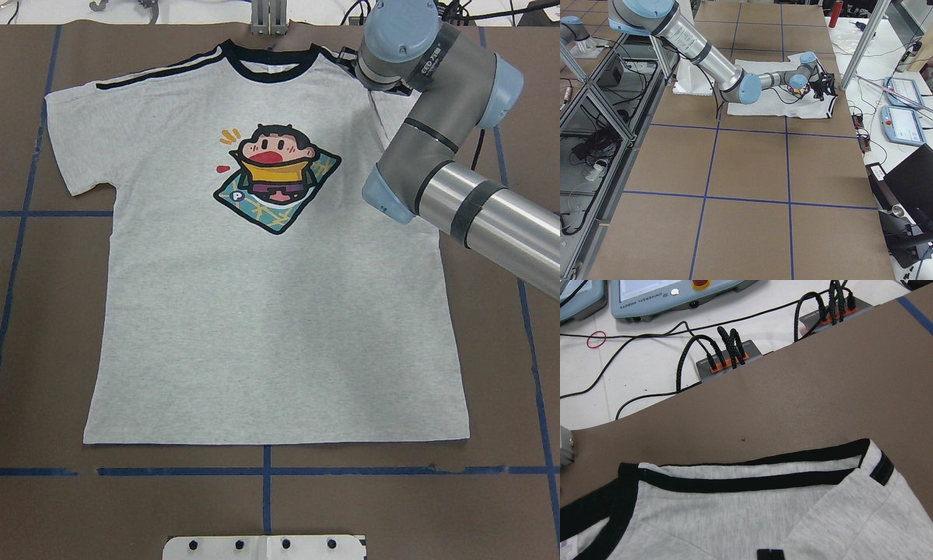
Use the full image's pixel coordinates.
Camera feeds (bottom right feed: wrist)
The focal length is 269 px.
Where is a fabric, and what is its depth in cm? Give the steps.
Pixel: (734, 525)
Edges: (577, 499), (918, 499)
Apparent size = 918 − 577 = 341 px
Actual size ≈ 27.7 cm
Depth = focal length × actual size ÷ apparent size = 269 × 27.7 ÷ 341 = 21.9 cm
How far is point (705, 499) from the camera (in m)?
0.221
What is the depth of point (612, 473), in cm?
25.1
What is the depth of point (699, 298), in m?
0.479
